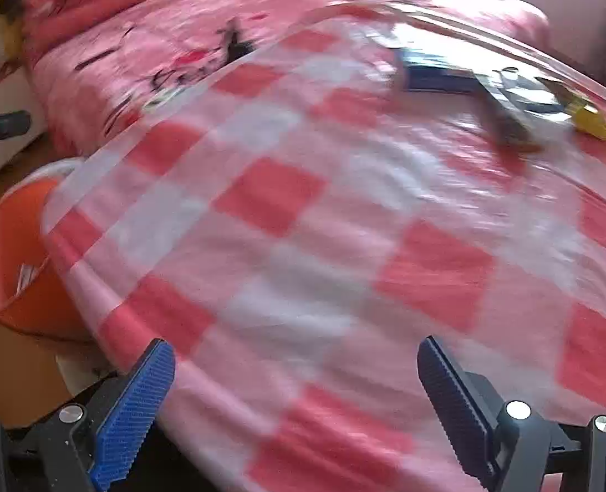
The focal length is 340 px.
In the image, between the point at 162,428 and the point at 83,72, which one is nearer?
the point at 162,428

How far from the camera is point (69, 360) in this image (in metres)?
0.445

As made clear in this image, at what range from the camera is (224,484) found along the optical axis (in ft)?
0.402

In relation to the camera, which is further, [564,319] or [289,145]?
[289,145]

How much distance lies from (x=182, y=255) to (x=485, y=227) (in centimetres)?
18.4

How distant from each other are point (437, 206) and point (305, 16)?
401 mm

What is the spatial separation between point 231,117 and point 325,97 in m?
0.082

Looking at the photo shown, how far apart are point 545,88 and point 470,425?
1.108 feet

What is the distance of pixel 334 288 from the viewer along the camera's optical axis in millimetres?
174

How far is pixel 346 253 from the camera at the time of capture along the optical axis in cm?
18.6

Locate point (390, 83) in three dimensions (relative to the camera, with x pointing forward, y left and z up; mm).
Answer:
(285, -81, 151)

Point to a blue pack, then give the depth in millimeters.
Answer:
(435,74), 257 millimeters

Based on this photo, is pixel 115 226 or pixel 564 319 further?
pixel 115 226

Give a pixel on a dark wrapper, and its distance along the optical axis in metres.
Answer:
(507,116), 0.224 metres

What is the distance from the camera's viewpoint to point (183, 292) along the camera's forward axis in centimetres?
18.0

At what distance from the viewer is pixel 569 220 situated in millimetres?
186

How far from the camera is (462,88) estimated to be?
0.265 m

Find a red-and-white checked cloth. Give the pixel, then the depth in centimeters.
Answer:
(351,227), 19.5 centimeters

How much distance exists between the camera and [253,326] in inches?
6.53

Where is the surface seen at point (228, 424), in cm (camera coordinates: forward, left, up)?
(13.8, 3.4, -8.1)
